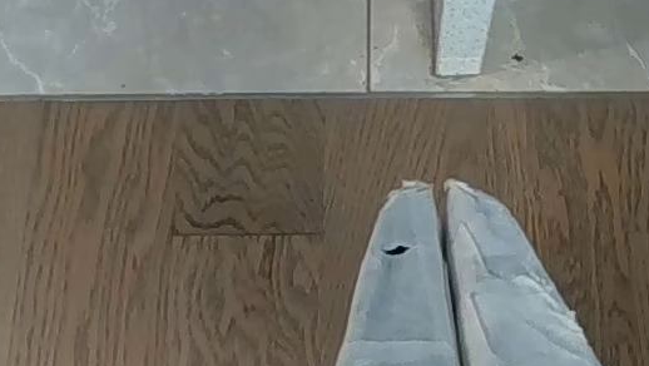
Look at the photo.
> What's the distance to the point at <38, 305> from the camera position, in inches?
That's 27.6 inches.
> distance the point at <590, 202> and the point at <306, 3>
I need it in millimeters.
They're about 327 millimeters apart.
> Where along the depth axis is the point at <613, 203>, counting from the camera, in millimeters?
I'd estimate 706 millimeters.
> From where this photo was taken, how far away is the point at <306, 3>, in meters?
Close to 0.804 meters.
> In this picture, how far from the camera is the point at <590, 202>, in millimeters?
Close to 708 millimeters.
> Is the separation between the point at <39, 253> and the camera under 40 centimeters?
no
